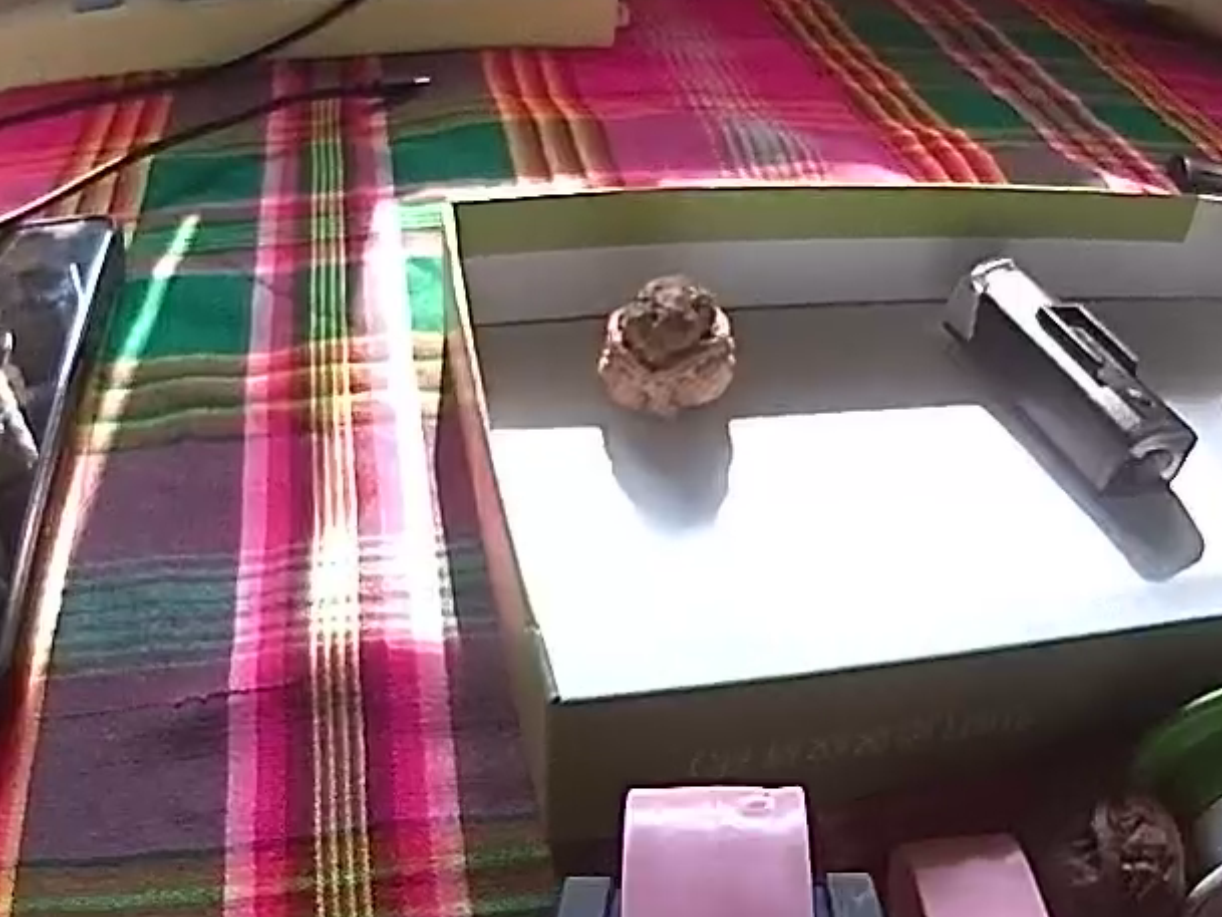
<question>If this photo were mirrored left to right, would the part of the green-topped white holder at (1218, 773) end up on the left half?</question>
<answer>yes</answer>
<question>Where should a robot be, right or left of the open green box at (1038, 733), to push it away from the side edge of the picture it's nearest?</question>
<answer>right</answer>
